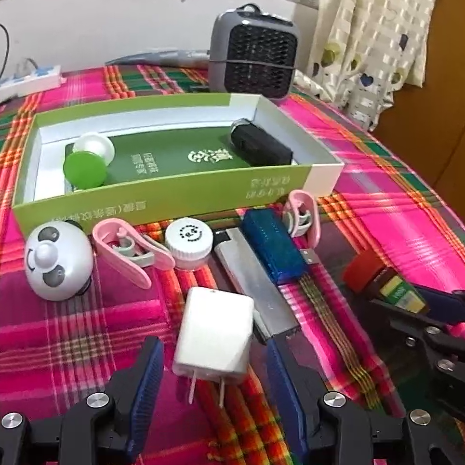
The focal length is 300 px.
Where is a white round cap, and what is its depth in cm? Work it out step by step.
Position in the image: (188, 235)
Endpoints: (189, 218), (189, 270)
Apparent size = 270 - 218 = 52 px
True size ≈ 3.0 cm
Depth = focal length * true size / apparent size = 300 * 3.0 / 52 = 17.3 cm
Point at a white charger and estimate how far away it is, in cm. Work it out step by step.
Position in the image: (217, 325)
Endpoints: (177, 341), (248, 355)
Apparent size = sqrt((248 - 177)^2 + (355 - 341)^2) = 72 px
True size ≈ 3.1 cm
Depth = focal length * true size / apparent size = 300 * 3.1 / 72 = 12.9 cm
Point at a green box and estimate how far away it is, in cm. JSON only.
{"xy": [158, 115], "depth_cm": 26.8}
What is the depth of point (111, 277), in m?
0.160
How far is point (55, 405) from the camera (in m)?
0.111
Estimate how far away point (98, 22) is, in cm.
44.0
